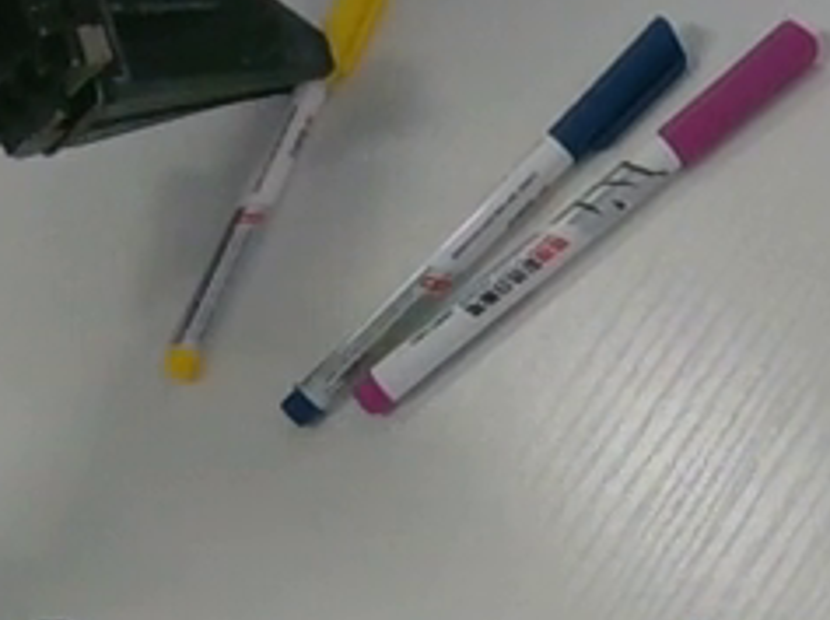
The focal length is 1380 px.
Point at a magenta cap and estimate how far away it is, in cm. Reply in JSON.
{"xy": [782, 57], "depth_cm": 32.8}
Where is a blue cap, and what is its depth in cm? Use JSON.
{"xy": [649, 68], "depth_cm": 34.8}
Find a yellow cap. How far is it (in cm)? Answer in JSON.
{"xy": [351, 15], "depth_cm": 42.6}
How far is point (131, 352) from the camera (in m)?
0.42
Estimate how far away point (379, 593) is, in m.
0.33
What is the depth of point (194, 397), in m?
0.39
